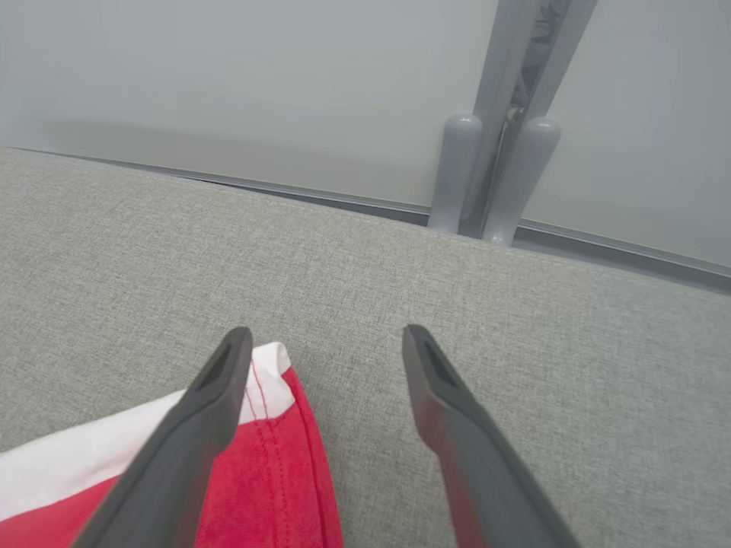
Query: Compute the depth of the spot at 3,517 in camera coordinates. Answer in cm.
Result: approximately 12.0 centimetres
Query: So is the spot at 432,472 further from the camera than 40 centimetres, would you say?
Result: no
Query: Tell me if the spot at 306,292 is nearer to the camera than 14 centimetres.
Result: no
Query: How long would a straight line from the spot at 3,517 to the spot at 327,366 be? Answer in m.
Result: approximately 0.142 metres
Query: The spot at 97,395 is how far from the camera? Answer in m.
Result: approximately 0.160 metres
